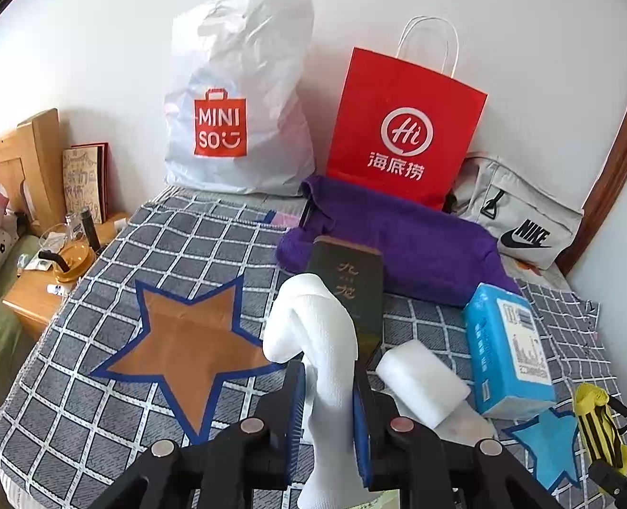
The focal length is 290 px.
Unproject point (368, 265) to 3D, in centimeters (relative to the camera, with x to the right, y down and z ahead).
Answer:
(5.6, 1.1, 29.8)

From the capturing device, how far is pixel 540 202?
1.516 ft

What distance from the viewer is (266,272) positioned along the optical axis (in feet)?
1.129

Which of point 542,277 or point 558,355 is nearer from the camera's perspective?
point 558,355

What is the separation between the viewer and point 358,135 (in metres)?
0.456

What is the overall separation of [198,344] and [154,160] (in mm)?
557

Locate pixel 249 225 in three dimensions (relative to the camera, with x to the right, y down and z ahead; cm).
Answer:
(-9.2, -4.4, 41.7)

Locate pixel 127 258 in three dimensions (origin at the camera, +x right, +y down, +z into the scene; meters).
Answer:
(-0.239, -0.003, 0.322)

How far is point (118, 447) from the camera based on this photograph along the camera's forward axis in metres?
0.160

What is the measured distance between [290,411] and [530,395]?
0.895 ft

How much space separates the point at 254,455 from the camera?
0.063 metres

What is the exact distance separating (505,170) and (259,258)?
0.473 metres

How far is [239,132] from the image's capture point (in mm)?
381

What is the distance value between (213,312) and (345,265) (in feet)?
0.475

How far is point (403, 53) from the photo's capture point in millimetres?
443

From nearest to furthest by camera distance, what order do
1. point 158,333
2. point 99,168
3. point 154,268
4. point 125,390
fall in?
1. point 125,390
2. point 158,333
3. point 154,268
4. point 99,168

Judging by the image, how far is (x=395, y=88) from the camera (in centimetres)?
39.4

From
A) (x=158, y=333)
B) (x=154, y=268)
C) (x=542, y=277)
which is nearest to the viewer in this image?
(x=158, y=333)

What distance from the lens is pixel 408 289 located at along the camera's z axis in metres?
0.350

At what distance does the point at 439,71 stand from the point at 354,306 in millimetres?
500

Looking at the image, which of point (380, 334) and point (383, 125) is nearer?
point (380, 334)

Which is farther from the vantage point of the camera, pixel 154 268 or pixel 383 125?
pixel 383 125

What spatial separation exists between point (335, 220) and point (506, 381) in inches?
13.14
